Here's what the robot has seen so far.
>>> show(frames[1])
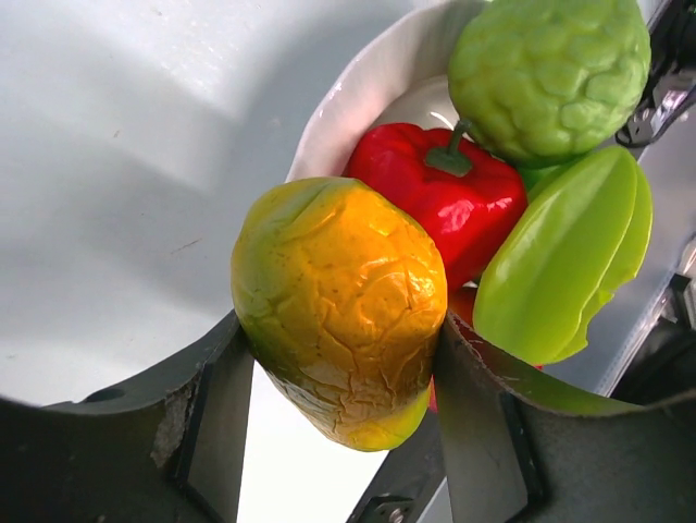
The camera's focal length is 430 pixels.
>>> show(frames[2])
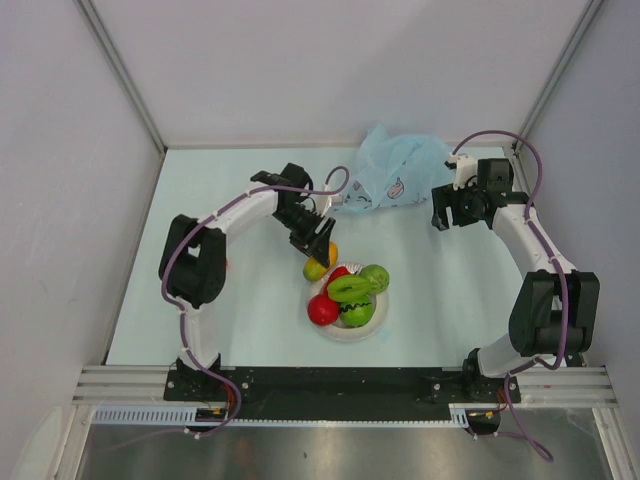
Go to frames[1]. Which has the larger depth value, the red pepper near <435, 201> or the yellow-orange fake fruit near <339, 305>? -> My answer is the red pepper.
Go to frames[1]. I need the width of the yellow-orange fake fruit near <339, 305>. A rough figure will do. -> 6cm, roughly.
